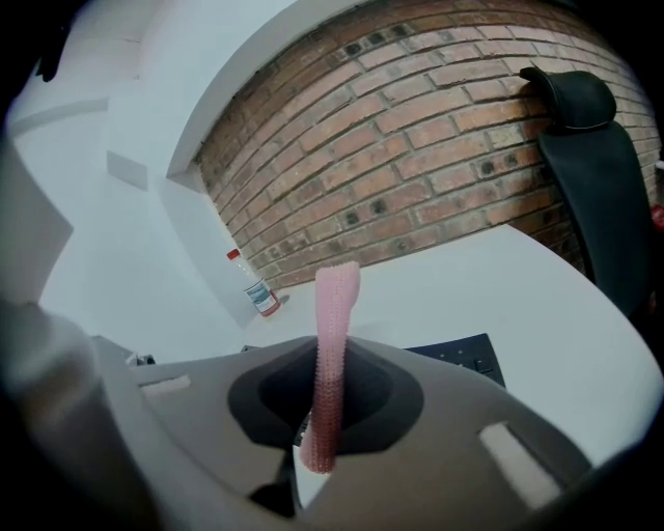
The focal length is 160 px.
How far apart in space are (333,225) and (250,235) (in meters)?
0.35

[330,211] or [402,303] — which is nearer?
[402,303]

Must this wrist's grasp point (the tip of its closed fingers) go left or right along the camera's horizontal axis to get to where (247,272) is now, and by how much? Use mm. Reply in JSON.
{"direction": "left", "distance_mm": 207}

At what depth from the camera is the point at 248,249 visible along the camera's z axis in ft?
2.02

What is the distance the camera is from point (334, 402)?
76 mm

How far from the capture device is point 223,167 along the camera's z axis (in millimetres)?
474

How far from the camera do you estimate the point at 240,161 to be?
1.452 ft

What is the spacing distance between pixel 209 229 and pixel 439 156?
81.4cm

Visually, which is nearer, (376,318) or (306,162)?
(376,318)

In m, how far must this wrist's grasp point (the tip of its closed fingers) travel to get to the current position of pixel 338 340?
0.03

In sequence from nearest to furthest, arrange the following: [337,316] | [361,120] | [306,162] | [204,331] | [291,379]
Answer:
[291,379] < [337,316] < [361,120] < [306,162] < [204,331]

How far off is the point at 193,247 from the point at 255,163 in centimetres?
39.6

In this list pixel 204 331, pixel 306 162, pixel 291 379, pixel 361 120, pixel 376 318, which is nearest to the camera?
pixel 291 379

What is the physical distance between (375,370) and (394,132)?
43.1cm

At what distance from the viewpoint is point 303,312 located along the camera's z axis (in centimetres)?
40.1

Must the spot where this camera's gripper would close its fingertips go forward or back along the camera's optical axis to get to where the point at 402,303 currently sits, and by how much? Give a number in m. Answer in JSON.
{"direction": "forward", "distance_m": 0.159}

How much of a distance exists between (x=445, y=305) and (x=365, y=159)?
0.35m

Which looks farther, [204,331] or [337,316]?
[204,331]

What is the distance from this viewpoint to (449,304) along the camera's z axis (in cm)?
20.6

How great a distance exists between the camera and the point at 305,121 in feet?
1.09

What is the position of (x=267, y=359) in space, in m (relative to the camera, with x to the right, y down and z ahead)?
(-0.029, 0.044, 0.060)

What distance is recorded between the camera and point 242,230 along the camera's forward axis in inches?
22.86

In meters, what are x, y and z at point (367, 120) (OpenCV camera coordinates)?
(0.082, -0.332, 0.292)

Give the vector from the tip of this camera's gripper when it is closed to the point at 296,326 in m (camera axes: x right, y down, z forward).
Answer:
(-0.082, 0.104, 0.253)

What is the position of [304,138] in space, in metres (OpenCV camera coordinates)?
(-0.076, -0.332, 0.355)

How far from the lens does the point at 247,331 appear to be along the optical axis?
0.45 metres

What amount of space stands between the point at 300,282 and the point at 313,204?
0.982 ft
